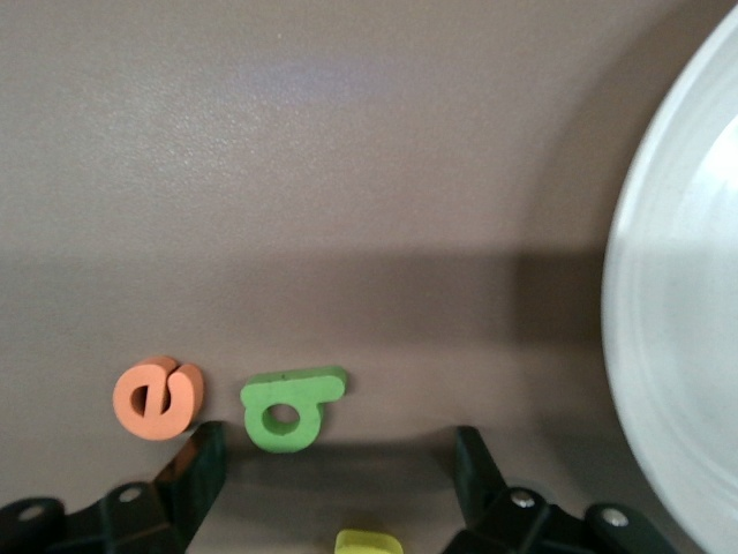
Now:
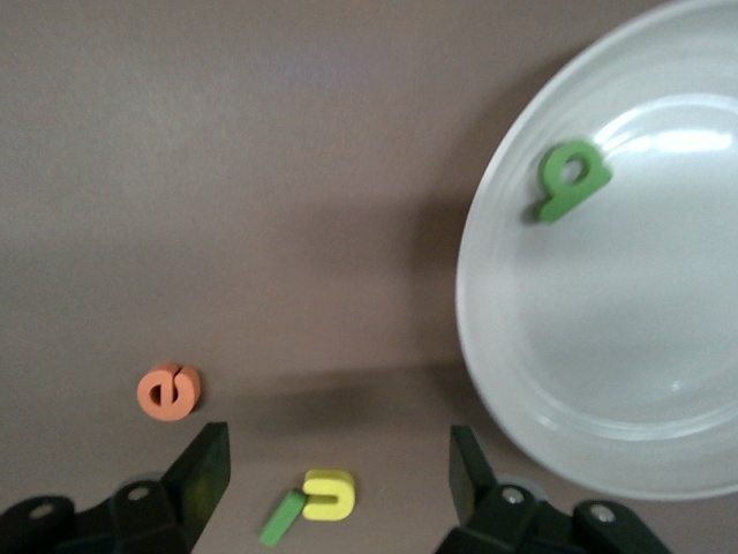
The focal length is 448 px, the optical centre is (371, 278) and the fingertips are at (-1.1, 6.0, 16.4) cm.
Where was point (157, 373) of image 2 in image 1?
[145, 368]
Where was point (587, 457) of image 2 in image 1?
out of view
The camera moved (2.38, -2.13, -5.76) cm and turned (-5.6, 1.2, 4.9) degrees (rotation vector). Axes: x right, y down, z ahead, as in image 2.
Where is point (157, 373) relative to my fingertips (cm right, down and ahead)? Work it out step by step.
Same point in image 1: (145, 368)
Lens distortion: small
Without the rotation = (145, 368) rotated by (5.6, -1.2, -4.9) degrees = (144, 343)
Shift in y = 343 - 373 = -30 px
Pixels from centre = 343 - 278 = 65 px
Depth = (focal length · move down - pixels from centre · move ahead) / shift = (448 · (-2.13) - 65 · (-5.76)) / (-30) = (-954.24 - (-374.4)) / (-30) = -579.84 / (-30) = 19.3 cm
Right of the camera = (x - centre x) · depth / focal length = (157 - 371) · 19.3 / 448 = -9.2 cm
Down from the camera = (y - centre y) · depth / focal length = (373 - 278) · 19.3 / 448 = 4.1 cm
From the fingertips = (right, down, depth) - fingertips = (-9.2, 4.1, 19.3) - (-1.1, 6.0, 16.4) = (-8.1, -1.9, 2.9) cm
Between the fingers? no
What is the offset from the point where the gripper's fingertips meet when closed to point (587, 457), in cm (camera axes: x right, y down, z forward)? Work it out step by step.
Same point in image 1: out of view, so can't triangulate
Estimated depth ≈ 19.6 cm
Right of the camera = (x - centre x) · depth / focal length = (587 - 371) · 19.6 / 448 = 9.5 cm
Down from the camera = (y - centre y) · depth / focal length = (457 - 278) · 19.6 / 448 = 7.8 cm
From the fingertips = (right, down, depth) - fingertips = (9.5, 7.8, 19.6) - (-1.1, 6.0, 16.4) = (10.6, 1.8, 3.2) cm
Between the fingers? no
